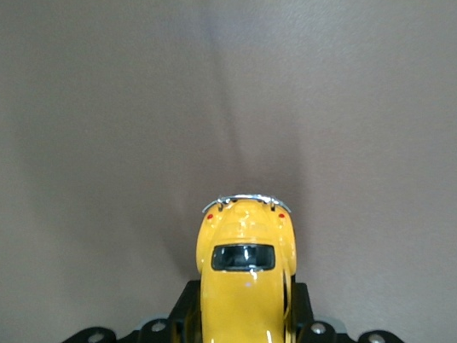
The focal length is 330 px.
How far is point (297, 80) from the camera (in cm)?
16.2
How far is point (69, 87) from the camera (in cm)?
16.1
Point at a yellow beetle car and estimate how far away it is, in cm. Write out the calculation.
Position in the image: (246, 260)
Opposite edges: (200, 289), (290, 289)
Span in the image = 290 − 200 = 90 px
Actual span ≈ 3.7 cm
Depth = focal length × actual span / span in the image = 330 × 3.7 / 90 = 13.6 cm
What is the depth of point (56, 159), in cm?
16.4
